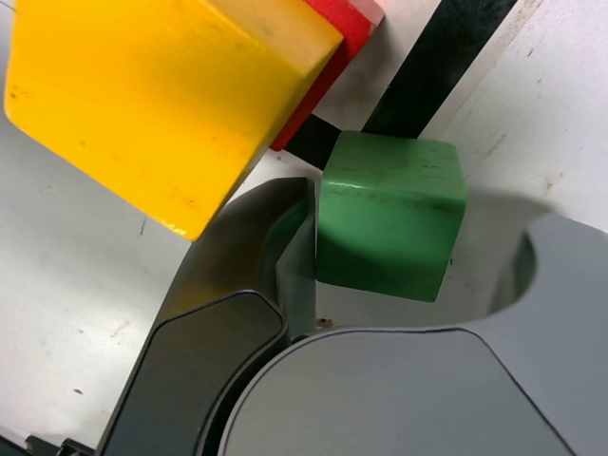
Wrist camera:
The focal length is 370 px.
A gripper closing on the green cube at 389,218 needs an opening of about 3.6 cm.
The maximum extent of the green cube at 389,218 is roughly 5.1 cm.
In the depth comparison of the yellow cube at 162,95 and the red cube at 347,28, the closer one is the yellow cube.
